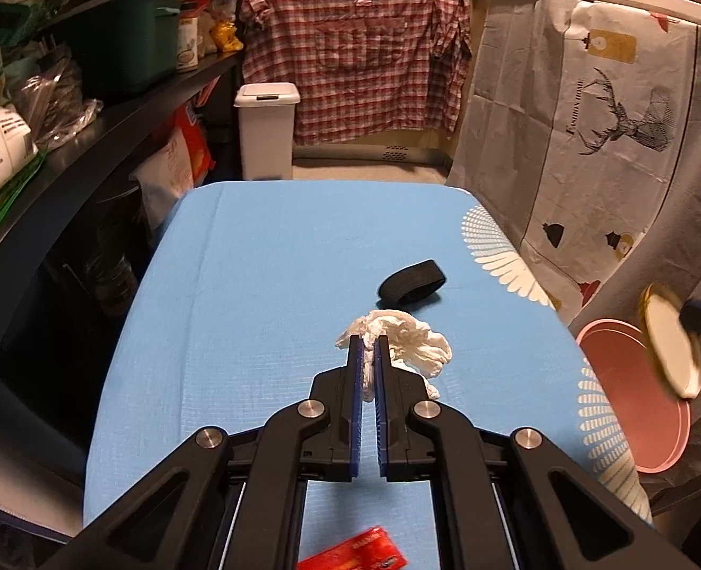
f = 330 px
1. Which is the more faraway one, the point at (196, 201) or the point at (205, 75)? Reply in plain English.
It's the point at (205, 75).
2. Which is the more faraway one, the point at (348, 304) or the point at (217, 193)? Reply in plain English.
It's the point at (217, 193).
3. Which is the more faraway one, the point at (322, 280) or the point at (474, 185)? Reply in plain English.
It's the point at (474, 185).
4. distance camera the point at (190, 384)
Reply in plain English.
The depth is 236 mm.
